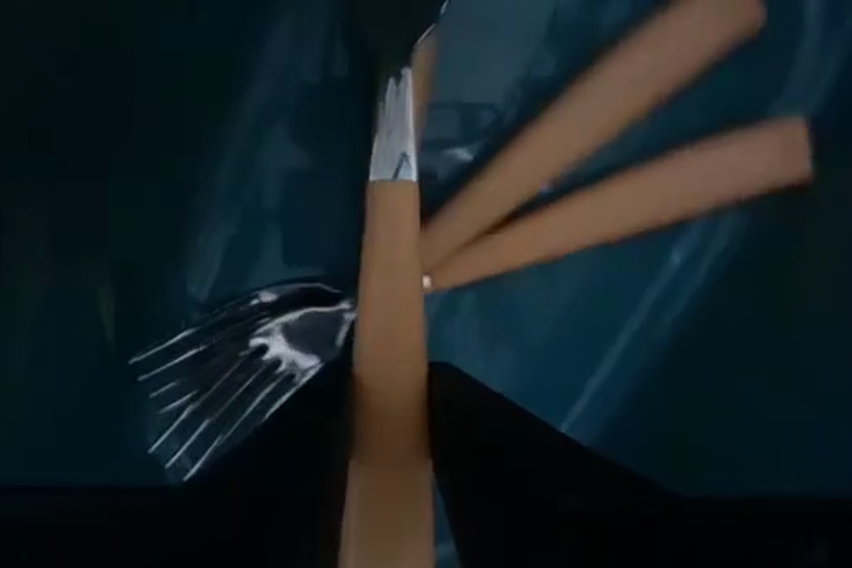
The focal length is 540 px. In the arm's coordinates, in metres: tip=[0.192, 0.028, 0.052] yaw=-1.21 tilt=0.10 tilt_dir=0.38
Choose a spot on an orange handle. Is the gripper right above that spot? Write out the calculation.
Orange handle: at (383, 327)
Where the gripper would land: (398, 392)
Error right in the image ≈ -0.003 m
Error up in the image ≈ 0.015 m
Image right, in the arm's axes = (cos(yaw), sin(yaw)) = (cos(-1.21), sin(-1.21)) = (0.353, -0.936)
Image up, in the arm's axes = (-sin(yaw), cos(yaw)) = (0.936, 0.353)
Move = error right × image right + error up × image up = -0.003 × (0.353, -0.936) + 0.015 × (0.936, 0.353) = (0.013, 0.008) m
New position = tip + move = (0.192, 0.028) + (0.013, 0.008) = (0.205, 0.036) m
Distance to move = √(0.013² + 0.008²) = 0.015 m
Lined up (within 0.02 m)? 0.015 < 0.02, so yes
